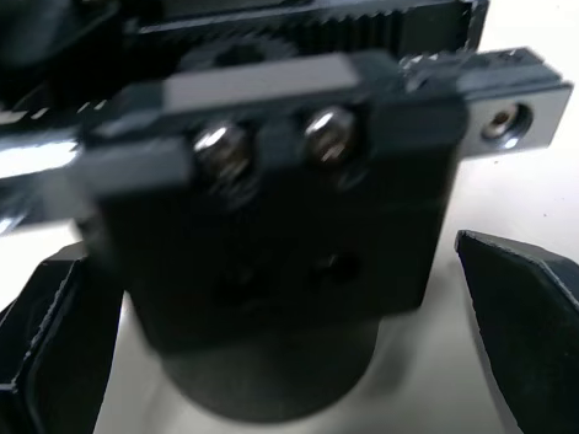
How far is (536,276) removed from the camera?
7.5cm

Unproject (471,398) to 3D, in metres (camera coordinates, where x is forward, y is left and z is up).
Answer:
(0.092, -0.034, -0.034)

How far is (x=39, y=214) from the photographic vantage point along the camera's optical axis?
59 millimetres

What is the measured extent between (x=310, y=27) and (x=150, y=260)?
4.0 cm

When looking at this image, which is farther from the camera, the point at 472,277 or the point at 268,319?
the point at 472,277

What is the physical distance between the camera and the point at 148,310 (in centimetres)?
6.5

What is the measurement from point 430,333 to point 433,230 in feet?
0.14

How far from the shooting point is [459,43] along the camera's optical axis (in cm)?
7.8

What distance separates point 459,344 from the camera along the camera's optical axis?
0.10 metres

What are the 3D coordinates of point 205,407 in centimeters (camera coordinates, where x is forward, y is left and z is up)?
(9.4, 1.7, -3.7)

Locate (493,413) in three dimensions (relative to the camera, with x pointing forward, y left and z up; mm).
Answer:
(91, -37, -36)

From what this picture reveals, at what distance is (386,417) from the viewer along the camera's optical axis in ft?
0.30

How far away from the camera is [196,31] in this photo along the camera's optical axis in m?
0.07

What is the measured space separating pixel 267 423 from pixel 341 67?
6.7 cm

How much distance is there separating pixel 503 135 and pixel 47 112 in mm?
61

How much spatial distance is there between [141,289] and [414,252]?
3.7cm

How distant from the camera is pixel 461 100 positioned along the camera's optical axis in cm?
6.0

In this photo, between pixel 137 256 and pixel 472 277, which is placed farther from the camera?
pixel 472 277

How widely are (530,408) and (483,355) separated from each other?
22mm

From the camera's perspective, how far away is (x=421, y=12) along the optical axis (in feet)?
0.24

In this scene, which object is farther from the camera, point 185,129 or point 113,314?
point 113,314
